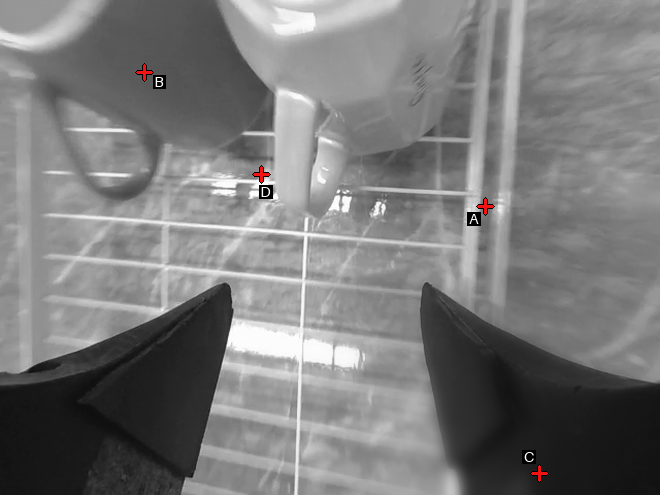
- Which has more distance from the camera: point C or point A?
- point A
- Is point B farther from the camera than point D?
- no
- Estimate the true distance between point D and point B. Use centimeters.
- about 11.9 centimetres
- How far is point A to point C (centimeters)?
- about 19.2 centimetres
